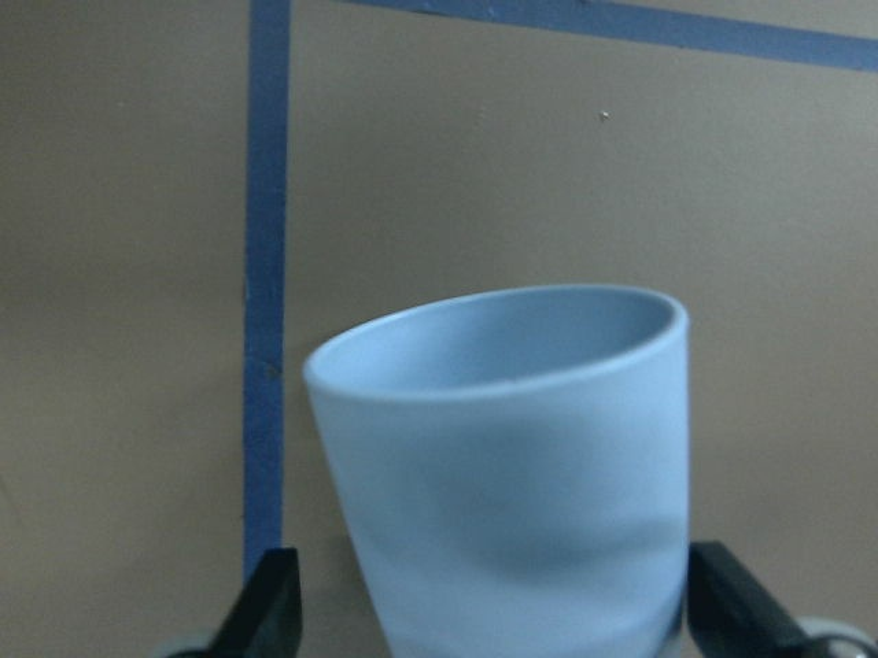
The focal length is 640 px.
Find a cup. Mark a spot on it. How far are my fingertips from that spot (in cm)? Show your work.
Where the fingertips would meet: pixel (489, 560), depth ≈ 16.0 cm
Cup: pixel (504, 428), depth ≈ 13.7 cm
Forward = object depth − fingertip depth = 13.7 − 16.0 = -2.3 cm
Right of the fingertips ≈ 0.1 cm
Down from the fingertips ≈ -3.7 cm
Distance = √(forward² + right² + down²) = √((-2.3)² + 0.1² + (-3.7)²) = 4.4 cm
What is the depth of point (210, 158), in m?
0.16
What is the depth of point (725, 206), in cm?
19.1
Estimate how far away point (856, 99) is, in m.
0.20
